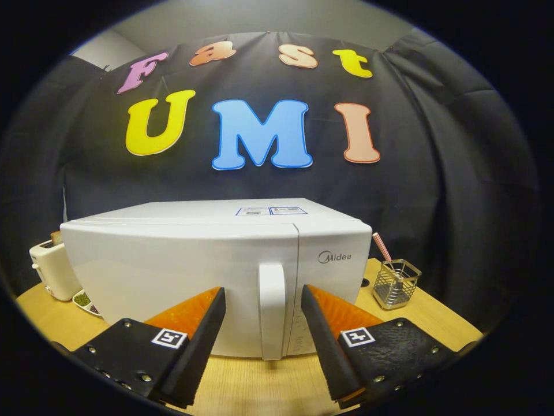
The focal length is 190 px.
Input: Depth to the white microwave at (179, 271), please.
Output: About 14.3 centimetres
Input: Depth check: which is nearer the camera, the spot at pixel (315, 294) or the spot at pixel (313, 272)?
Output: The spot at pixel (315, 294)
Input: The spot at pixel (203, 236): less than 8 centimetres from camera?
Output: No
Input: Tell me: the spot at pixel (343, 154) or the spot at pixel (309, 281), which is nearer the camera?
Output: The spot at pixel (309, 281)
